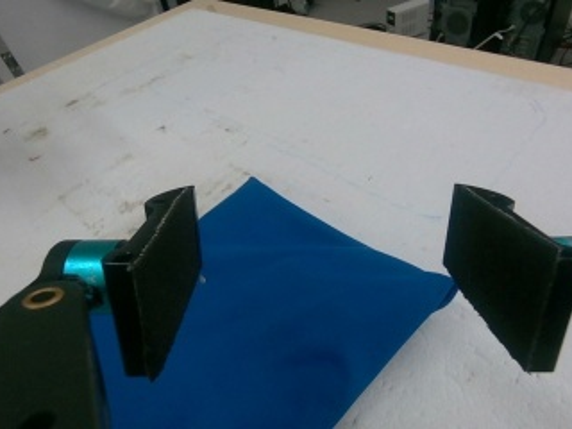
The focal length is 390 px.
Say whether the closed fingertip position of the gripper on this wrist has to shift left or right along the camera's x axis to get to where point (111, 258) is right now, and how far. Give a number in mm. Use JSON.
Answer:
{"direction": "left", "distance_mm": 41}

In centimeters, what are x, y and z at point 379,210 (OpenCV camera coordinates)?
(6.6, -0.3, 27.4)

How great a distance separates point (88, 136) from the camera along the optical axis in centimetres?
41.4

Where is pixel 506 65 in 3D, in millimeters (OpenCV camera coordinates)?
(222, -150, 388)

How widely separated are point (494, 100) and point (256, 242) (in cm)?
24.8

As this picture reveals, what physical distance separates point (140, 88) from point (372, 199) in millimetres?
343

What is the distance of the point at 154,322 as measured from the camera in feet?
0.256

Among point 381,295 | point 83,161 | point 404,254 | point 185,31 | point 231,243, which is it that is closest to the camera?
point 381,295

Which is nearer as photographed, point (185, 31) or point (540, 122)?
point (540, 122)

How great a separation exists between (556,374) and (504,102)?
0.791 feet

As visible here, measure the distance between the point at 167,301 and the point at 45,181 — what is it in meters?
0.351

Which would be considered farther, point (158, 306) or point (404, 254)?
point (404, 254)

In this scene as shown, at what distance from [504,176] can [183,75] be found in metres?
0.380

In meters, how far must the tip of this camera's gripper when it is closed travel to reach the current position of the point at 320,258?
0.132

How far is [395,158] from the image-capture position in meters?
0.309

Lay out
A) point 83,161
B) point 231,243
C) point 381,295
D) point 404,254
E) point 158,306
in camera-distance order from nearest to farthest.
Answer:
point 158,306, point 381,295, point 404,254, point 231,243, point 83,161

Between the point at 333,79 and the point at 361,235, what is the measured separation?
0.725 feet

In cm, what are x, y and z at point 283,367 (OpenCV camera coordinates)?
(-0.1, 8.0, 20.2)

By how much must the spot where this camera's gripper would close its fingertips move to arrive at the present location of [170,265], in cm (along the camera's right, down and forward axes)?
(-3.4, 0.5, -2.5)

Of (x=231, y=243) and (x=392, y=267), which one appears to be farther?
(x=231, y=243)

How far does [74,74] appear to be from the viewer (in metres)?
0.546

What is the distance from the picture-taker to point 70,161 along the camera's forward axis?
0.384 m

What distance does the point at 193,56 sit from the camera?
1.718ft

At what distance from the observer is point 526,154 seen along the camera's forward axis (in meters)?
0.288

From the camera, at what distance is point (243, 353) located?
212 mm

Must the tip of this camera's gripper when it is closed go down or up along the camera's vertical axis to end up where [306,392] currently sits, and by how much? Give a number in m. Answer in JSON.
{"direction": "down", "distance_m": 0.081}

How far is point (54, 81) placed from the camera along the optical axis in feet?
1.770
